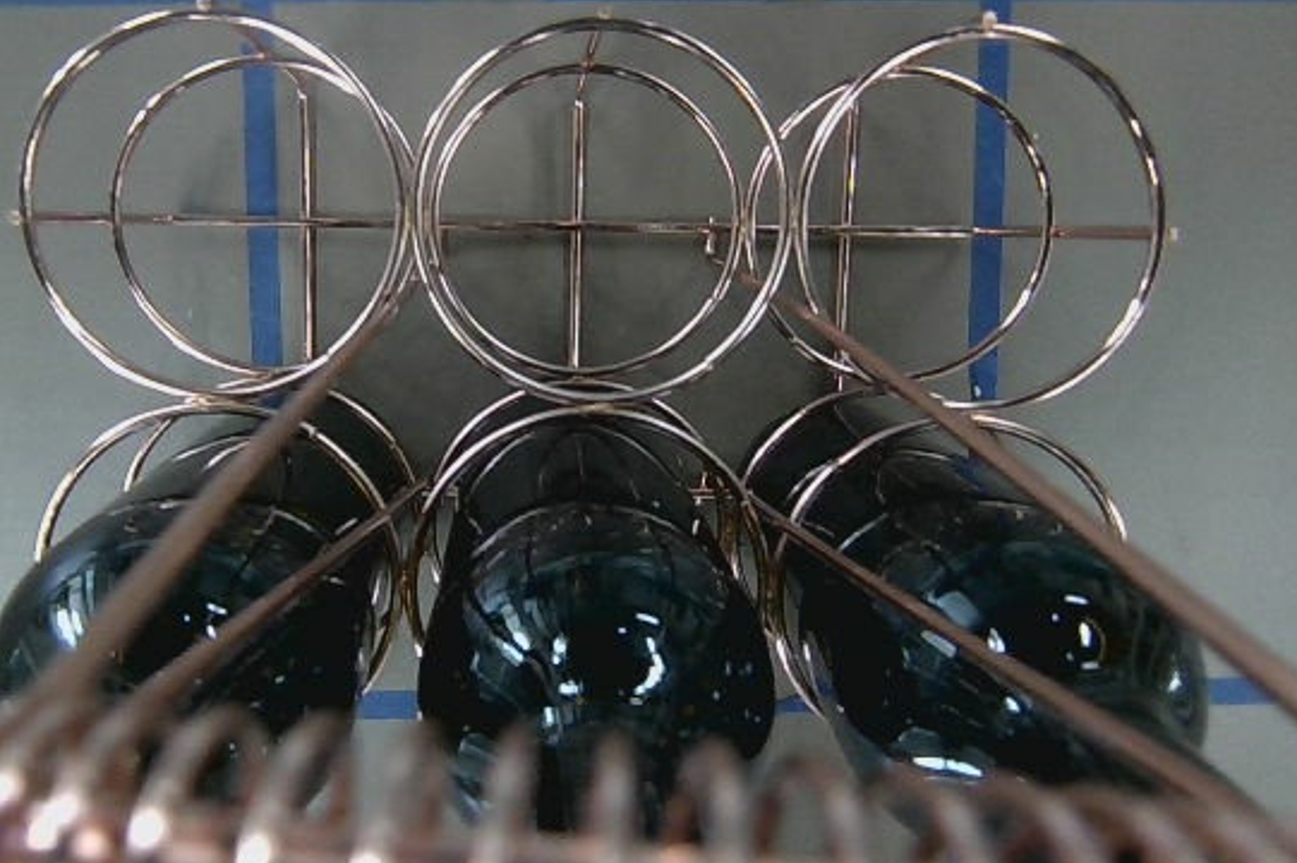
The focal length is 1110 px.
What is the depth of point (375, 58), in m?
0.35
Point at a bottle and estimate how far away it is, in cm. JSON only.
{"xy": [593, 614], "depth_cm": 20.5}
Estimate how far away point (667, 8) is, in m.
0.35
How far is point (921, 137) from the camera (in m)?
0.36
